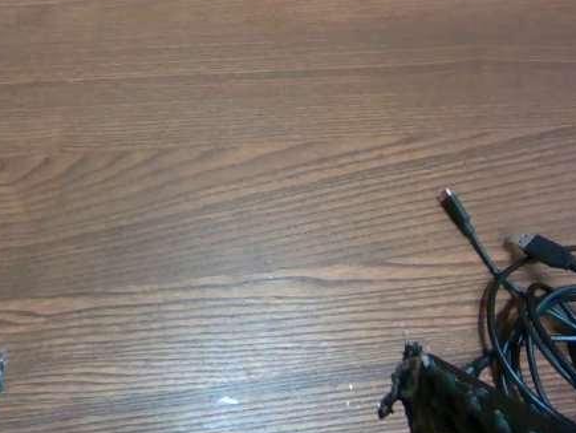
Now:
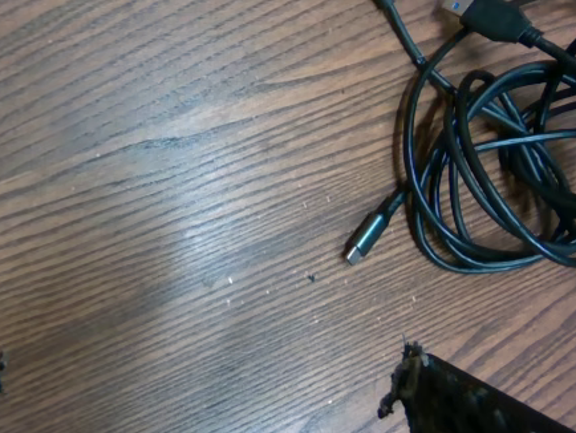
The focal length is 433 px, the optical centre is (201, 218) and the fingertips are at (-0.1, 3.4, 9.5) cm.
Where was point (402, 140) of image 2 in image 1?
[486, 321]
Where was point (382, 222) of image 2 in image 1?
[474, 372]
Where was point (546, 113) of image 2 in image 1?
out of view
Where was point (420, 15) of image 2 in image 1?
[494, 244]
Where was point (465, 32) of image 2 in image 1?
[528, 259]
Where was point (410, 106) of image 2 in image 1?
[490, 299]
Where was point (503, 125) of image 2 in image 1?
[568, 327]
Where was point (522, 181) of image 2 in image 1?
out of view
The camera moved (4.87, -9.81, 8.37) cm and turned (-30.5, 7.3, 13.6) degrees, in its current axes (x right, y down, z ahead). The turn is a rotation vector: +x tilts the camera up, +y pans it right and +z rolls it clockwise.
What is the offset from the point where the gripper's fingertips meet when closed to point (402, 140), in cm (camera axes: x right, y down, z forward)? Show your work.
Same point in image 1: (486, 321)
Lens distortion: small
With the camera's turn undone = (486, 321) rotated by (30.5, -7.3, -13.6) degrees = (414, 23)
Parallax in y = 23 - 140 = -117 px
Pixels from centre = 23 - 218 = -195 px
Depth = (focal length · move down - pixels from centre · move ahead) / parallax = (433 · (-9.81) - (-195) · 8.37) / (-117) = (-4247.73 - (-1632.15)) / (-117) = -2615.58 / (-117) = 22.4 cm
Right of the camera = (x - centre x) · depth / focal length = (402 - 201) · 22.4 / 433 = 10.4 cm
Down from the camera = (y - centre y) · depth / focal length = (140 - 218) · 22.4 / 433 = -4.0 cm
Offset = (right, down, depth) - fingertips = (10.4, -4.0, 22.4) - (-0.1, 3.4, 9.5) = (10.5, -7.4, 12.9) cm
Between the fingers? no
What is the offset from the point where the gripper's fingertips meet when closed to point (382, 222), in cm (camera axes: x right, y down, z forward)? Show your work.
Same point in image 1: (474, 372)
Lens distortion: small
With the camera's turn undone = (474, 372) rotated by (30.5, -7.3, -13.6) degrees = (400, 77)
Parallax in y = 77 - 222 = -145 px
Pixels from centre = 77 - 218 = -141 px
Depth = (focal length · move down - pixels from centre · move ahead) / parallax = (433 · (-9.81) - (-141) · 8.37) / (-145) = (-4247.73 - (-1180.17)) / (-145) = -3067.56 / (-145) = 21.2 cm
Right of the camera = (x - centre x) · depth / focal length = (382 - 201) · 21.2 / 433 = 8.9 cm
Down from the camera = (y - centre y) · depth / focal length = (222 - 218) · 21.2 / 433 = 0.2 cm
Offset = (right, down, depth) - fingertips = (8.9, 0.2, 21.2) - (-0.1, 3.4, 9.5) = (9.0, -3.2, 11.7) cm
Between the fingers? no
